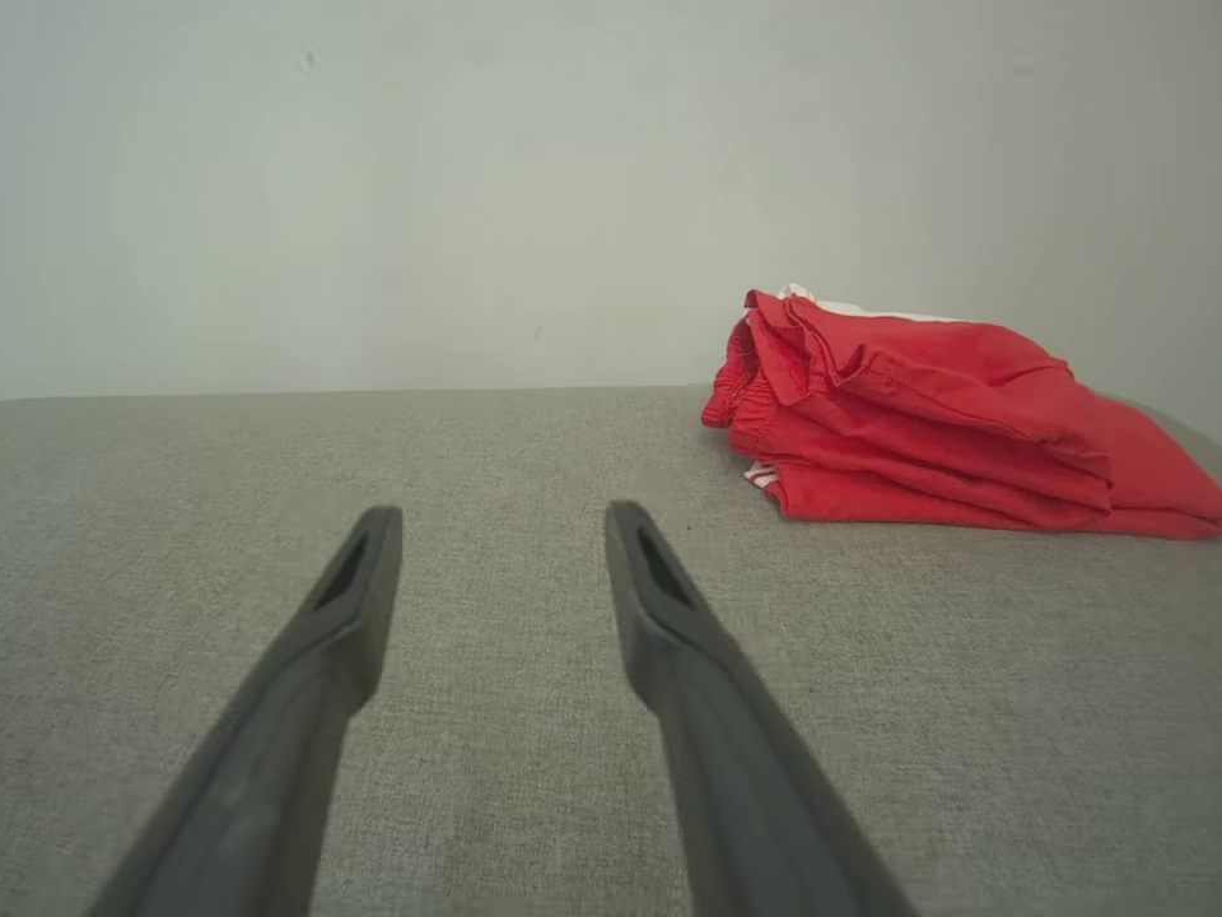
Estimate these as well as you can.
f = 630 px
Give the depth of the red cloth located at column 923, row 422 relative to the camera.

It's about 26.3 centimetres away.

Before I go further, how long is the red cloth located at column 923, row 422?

Around 21.6 centimetres long.

